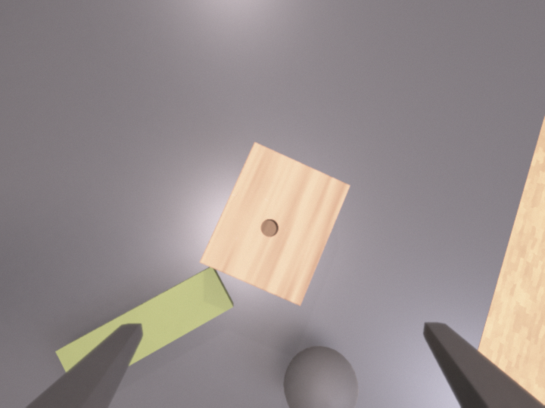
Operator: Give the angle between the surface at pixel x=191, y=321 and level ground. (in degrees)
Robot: 0 deg.
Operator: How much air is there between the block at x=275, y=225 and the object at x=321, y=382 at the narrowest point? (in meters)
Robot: 0.029 meters.
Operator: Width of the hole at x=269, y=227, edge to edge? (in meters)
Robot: 0.010 meters.
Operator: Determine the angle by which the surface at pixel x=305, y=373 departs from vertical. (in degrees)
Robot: 39 deg.
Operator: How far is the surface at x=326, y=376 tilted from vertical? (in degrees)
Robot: 55 deg.
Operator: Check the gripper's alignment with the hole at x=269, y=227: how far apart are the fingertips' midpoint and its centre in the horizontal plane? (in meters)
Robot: 0.032 meters.
